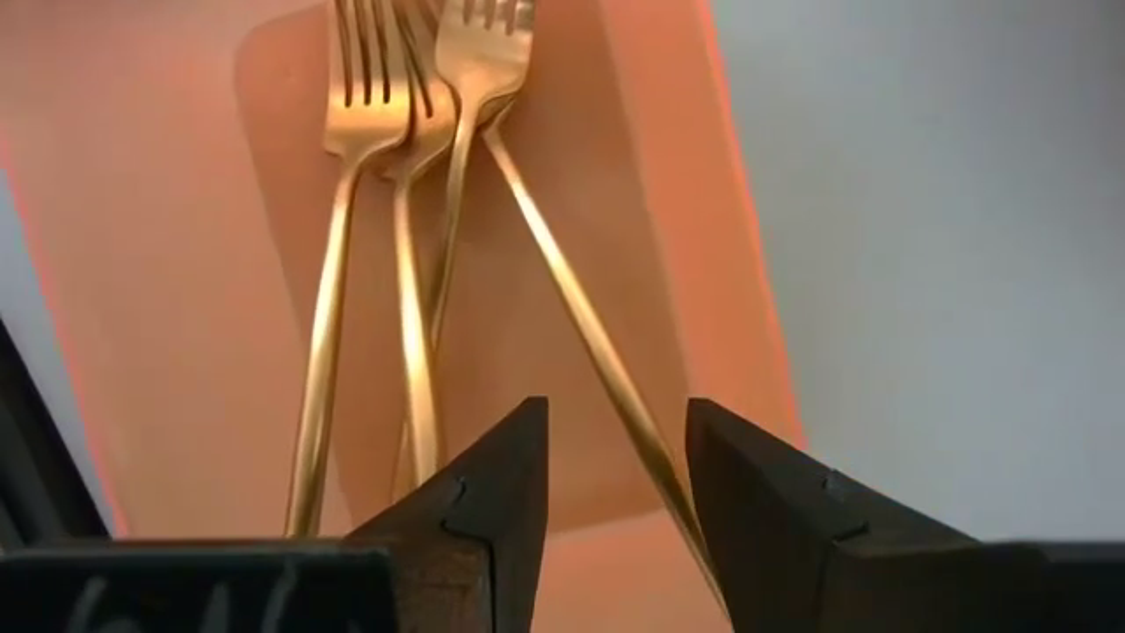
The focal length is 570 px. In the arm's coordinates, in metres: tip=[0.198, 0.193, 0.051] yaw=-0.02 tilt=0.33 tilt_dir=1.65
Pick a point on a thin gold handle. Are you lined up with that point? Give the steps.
Thin gold handle: pixel (587, 319)
Going straight down, the gripper lands at: (609, 383)
Gap right in the image ~ -0.006 m
Gap up in the image ~ 0.019 m
Image right, in the arm's axes = (cos(yaw), sin(yaw)) = (cos(-0.02), sin(-0.02)) = (1.000, -0.020)
Image up, in the arm's axes = (-sin(yaw), cos(yaw)) = (0.020, 1.000)
Move = gap right * image right + gap up * image up = -0.006 * (1.000, -0.020) + 0.019 * (0.020, 1.000) = (-0.006, 0.019) m
New position = tip + move = (0.198, 0.193) + (-0.006, 0.019) = (0.192, 0.212) m
Distance to move = sqrt((-0.006)**2 + 0.019**2) = 0.01992 m
Lined up (within 0.02 m)? 0.01992 < 0.02, so yes
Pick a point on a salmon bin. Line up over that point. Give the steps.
Salmon bin: pixel (169, 167)
Going straight down, the gripper lands at: (609, 383)
Gap right in the image ~ -0.126 m
Gap up in the image ~ 0.062 m
Image right, in the arm's axes = (cos(yaw), sin(yaw)) = (cos(-0.02), sin(-0.02)) = (1.000, -0.020)
Image up, in the arm's axes = (-sin(yaw), cos(yaw)) = (0.020, 1.000)
Move = gap right * image right + gap up * image up = -0.126 * (1.000, -0.020) + 0.062 * (0.020, 1.000) = (-0.125, 0.065) m
New position = tip + move = (0.198, 0.193) + (-0.125, 0.065) = (0.073, 0.258) m
Distance to move = sqrt((-0.125)**2 + 0.065**2) = 0.141 m
Lined up already (within 0.02 m)? 0.141 >= 0.02, so no
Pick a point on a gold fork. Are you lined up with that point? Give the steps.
Gold fork: pixel (370, 81)
Going straight down, the gripper lands at: (609, 383)
Gap right in the image ~ -0.061 m
Gap up in the image ~ 0.079 m
Image right, in the arm's axes = (cos(yaw), sin(yaw)) = (cos(-0.02), sin(-0.02)) = (1.000, -0.020)
Image up, in the arm's axes = (-sin(yaw), cos(yaw)) = (0.020, 1.000)
Move = gap right * image right + gap up * image up = -0.061 * (1.000, -0.020) + 0.079 * (0.020, 1.000) = (-0.059, 0.080) m
New position = tip + move = (0.198, 0.193) + (-0.059, 0.080) = (0.139, 0.273) m
Distance to move = sqrt((-0.059)**2 + 0.080**2) = 0.099 m
Lined up (within 0.02 m)? 0.099 >= 0.02, so no
